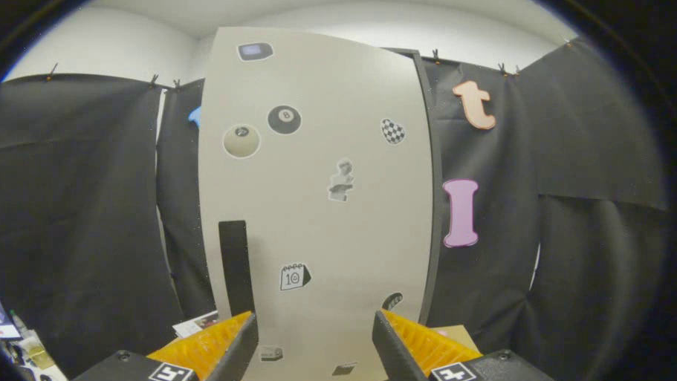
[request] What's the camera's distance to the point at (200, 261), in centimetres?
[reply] 89.9
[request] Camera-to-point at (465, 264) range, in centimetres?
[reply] 87.6
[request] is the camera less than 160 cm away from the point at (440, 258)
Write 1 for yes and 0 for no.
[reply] 1
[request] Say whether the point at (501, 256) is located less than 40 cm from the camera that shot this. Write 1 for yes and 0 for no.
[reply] 0
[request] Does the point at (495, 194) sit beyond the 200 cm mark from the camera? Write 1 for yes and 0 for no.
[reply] 0
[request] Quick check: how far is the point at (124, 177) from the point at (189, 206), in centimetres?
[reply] 36.4
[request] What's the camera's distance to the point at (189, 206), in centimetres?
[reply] 91.4
